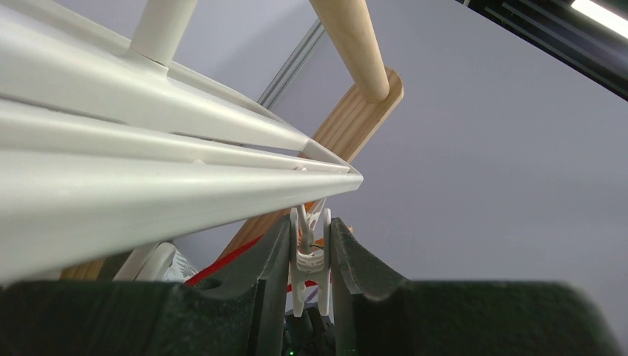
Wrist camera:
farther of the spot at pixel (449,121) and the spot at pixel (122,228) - The spot at pixel (449,121)
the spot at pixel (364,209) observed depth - 0.79 m
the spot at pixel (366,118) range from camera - 0.32 m
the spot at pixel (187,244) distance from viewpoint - 0.94 m
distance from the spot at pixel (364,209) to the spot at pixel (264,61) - 0.42 m
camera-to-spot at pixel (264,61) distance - 0.73 m
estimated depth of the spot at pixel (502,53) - 0.74 m
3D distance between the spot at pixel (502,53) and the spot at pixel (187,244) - 0.97 m
